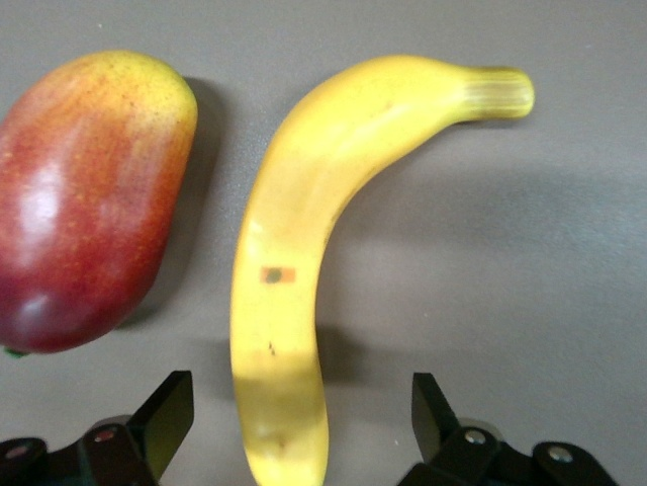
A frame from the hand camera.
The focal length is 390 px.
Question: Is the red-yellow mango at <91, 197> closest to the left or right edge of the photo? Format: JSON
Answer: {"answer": "left"}

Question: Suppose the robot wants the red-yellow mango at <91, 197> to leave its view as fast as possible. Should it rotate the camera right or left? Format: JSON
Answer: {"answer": "right"}

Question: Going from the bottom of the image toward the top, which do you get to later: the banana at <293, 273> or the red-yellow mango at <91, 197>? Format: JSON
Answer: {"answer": "the red-yellow mango"}

